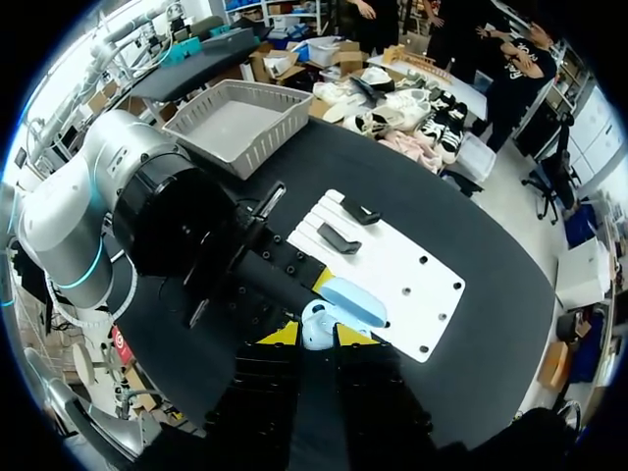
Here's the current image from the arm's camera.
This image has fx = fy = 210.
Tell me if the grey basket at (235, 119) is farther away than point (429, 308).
yes
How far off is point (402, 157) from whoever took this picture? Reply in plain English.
The scene depth at point (402, 157) is 0.393 meters.
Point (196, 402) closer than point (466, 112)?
yes
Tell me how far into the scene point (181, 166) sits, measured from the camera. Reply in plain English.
Measured from the camera, point (181, 166) is 0.085 meters away.
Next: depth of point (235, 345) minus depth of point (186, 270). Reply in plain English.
Along the depth axis, point (235, 345) lies beyond point (186, 270) by 0.162 meters.
